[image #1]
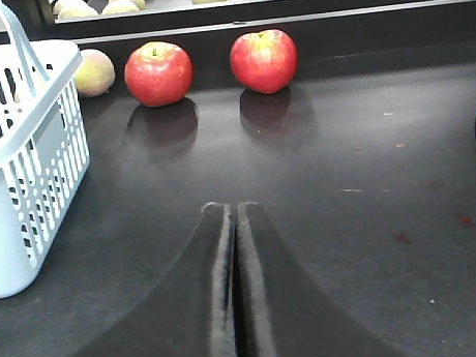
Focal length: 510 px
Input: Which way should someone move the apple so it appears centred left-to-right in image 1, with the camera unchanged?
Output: Right
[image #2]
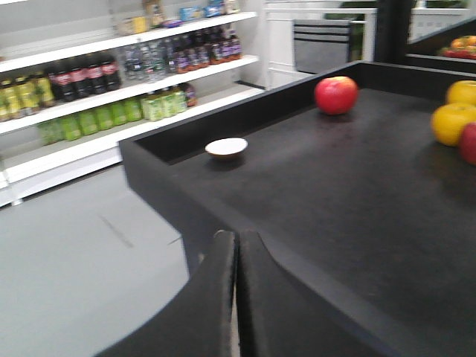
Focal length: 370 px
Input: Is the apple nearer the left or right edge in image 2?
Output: Right
